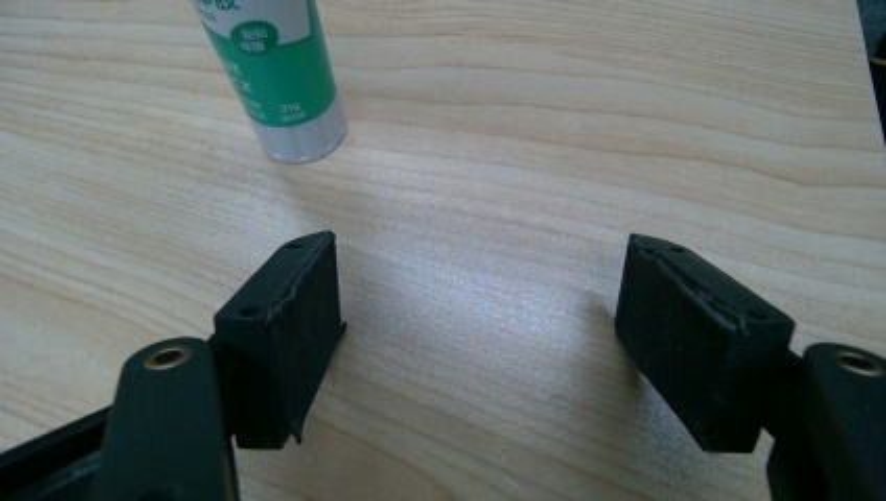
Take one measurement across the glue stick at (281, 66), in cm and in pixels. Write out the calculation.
True size ≈ 2.3 cm
Edges: (236, 89), (324, 45)
Size in the image = √((324 - 236)² + (89 - 45)²) = 98 px
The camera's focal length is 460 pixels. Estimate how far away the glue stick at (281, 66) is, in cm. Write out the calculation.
Depth = focal length × true size / size in the image = 460 × 2.3 / 98 = 10.8 cm
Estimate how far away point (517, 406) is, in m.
0.097
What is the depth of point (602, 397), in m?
0.098
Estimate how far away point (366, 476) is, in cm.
9.0
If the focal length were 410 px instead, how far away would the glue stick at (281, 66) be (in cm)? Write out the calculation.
Depth = focal length × true size / size in the image = 410 × 2.3 / 98 = 9.6 cm
